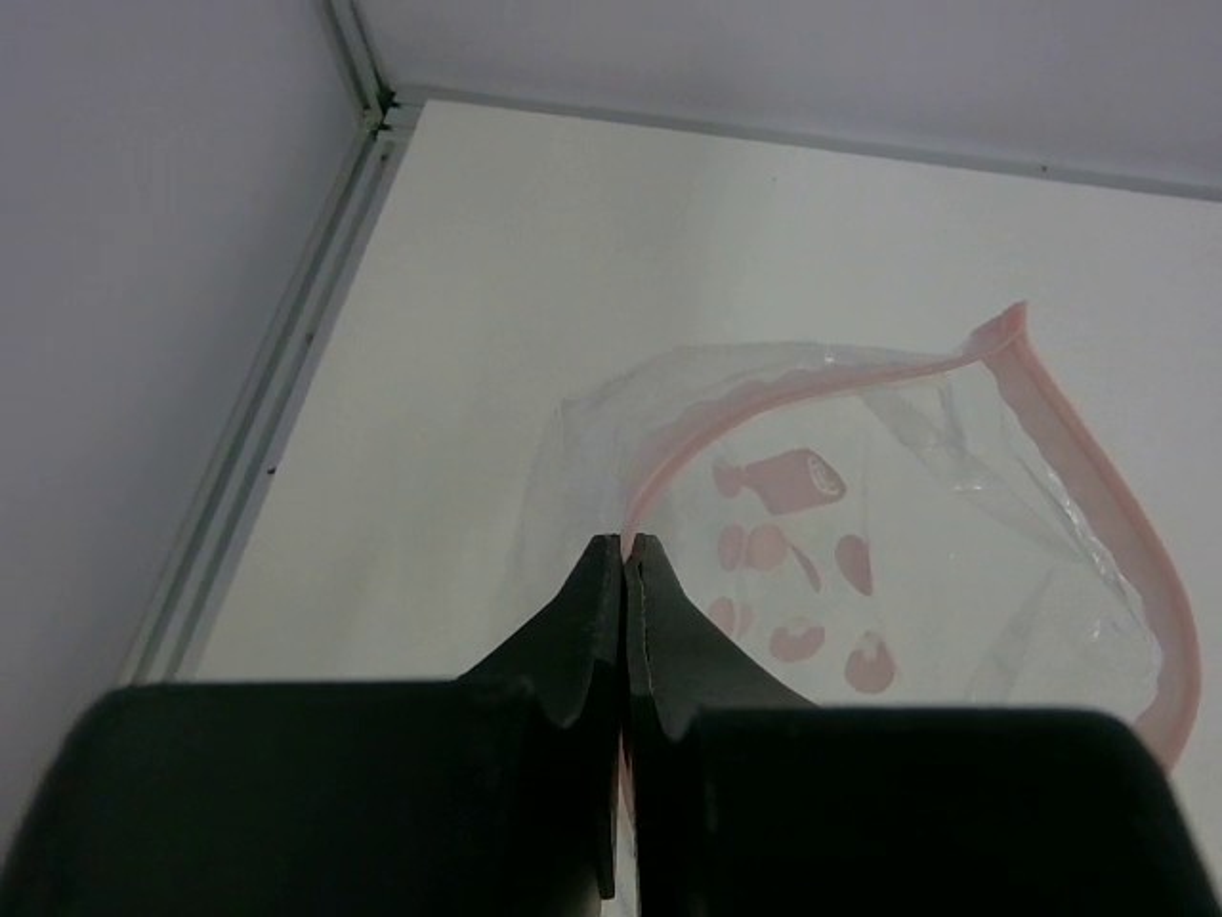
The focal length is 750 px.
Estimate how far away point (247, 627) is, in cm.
48.4
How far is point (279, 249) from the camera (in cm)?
61.6
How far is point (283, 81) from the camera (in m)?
0.586
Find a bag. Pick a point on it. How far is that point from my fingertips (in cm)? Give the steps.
Where the fingertips would meet: pixel (625, 556), depth ≈ 14.9 cm
Bag: pixel (905, 526), depth ≈ 49.0 cm
Forward = object depth - fingertip depth = 49.0 - 14.9 = 34.1 cm
Right of the fingertips ≈ 18.7 cm
Down from the fingertips ≈ 2.5 cm
Straight-line distance = √(forward² + right² + down²) = √(34.1² + 18.7² + 2.5²) = 39.0 cm
